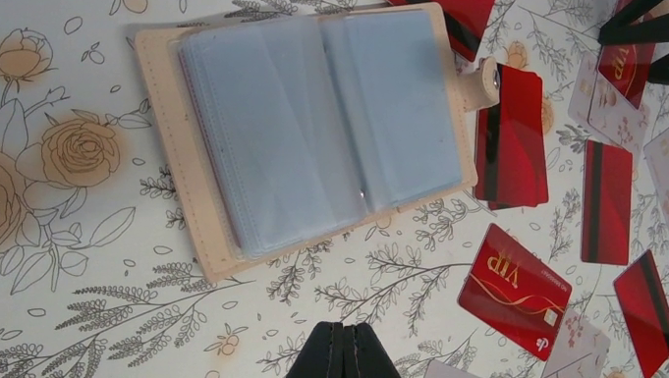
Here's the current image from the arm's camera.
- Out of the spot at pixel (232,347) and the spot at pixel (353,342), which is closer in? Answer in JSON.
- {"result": "spot at pixel (353,342)"}
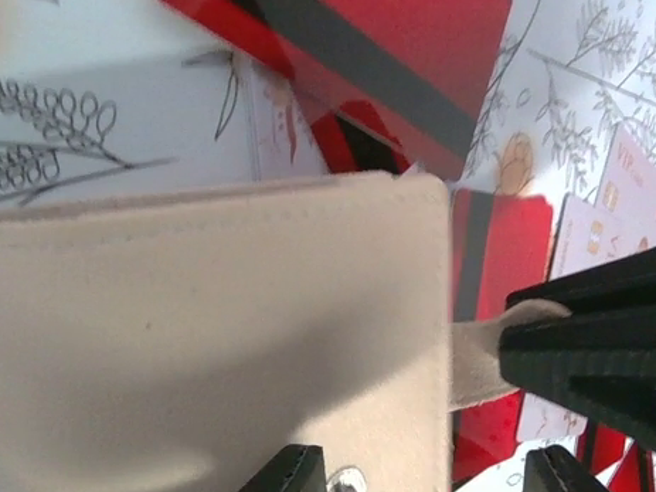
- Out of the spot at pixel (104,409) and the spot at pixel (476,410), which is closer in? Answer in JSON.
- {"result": "spot at pixel (104,409)"}
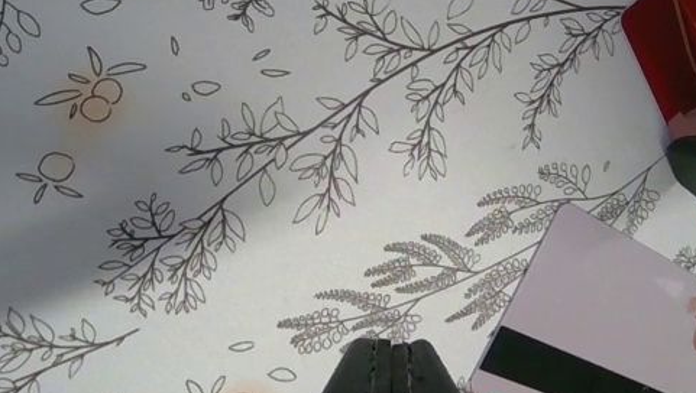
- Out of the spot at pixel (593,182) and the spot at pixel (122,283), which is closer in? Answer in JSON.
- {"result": "spot at pixel (122,283)"}
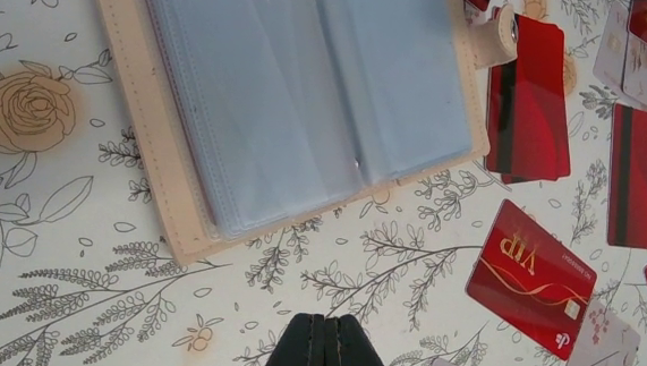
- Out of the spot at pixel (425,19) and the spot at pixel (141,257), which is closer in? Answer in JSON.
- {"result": "spot at pixel (141,257)"}
